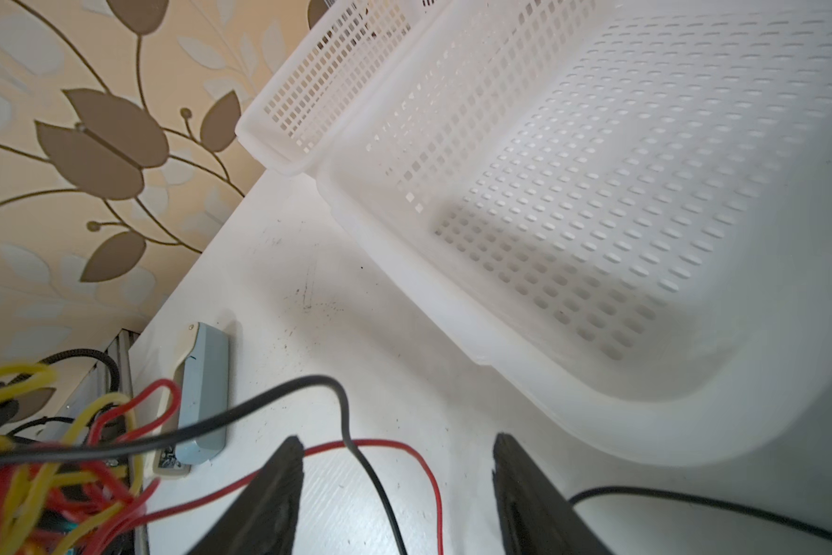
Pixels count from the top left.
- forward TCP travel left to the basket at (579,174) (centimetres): 18.3
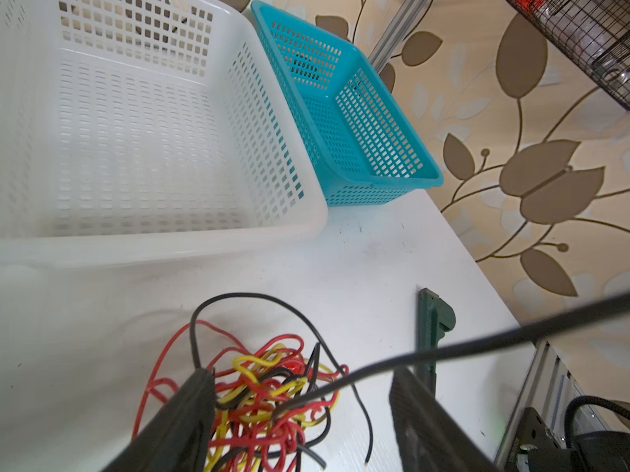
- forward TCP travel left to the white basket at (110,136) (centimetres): 25.2
